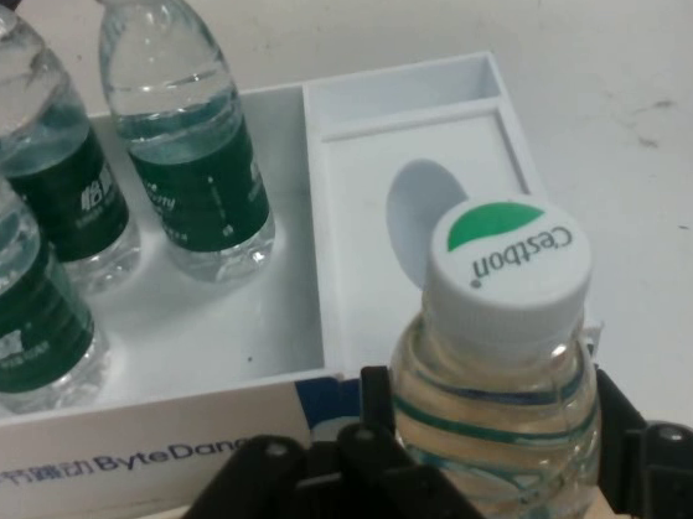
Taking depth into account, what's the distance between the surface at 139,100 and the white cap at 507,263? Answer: 242 mm
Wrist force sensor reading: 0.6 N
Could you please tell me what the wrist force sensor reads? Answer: 0.6 N
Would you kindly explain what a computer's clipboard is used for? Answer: It temporarily holds copied or cut content so that it can be pasted elsewhere.
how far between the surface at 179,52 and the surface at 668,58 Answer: 348 mm
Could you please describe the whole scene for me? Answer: A white tray with raised dividers sits on a pale surface, with three clear green-labelled bottles standing in its left section. In the foreground, black gripper jaws surround another clear bottle with a white cap marked Cestbon. The front of the tray carries printed lettering that begins with "ByteDan" in English.
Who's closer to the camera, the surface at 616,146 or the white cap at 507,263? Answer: The white cap at 507,263
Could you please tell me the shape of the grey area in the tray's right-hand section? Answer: Oval
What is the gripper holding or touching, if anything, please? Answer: A clear bottle with a white cap
